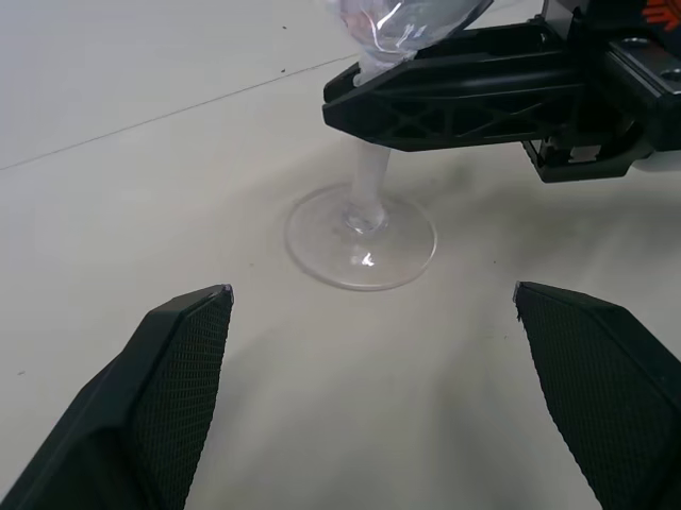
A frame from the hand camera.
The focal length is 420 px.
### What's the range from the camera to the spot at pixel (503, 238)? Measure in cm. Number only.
19.6

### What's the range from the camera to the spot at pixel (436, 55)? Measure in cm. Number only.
11.8

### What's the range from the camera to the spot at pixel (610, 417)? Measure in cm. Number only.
6.8

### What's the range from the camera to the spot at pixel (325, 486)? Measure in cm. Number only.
11.8

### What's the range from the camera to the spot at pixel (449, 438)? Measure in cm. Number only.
12.9

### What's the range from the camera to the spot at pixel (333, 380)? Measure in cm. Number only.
14.5

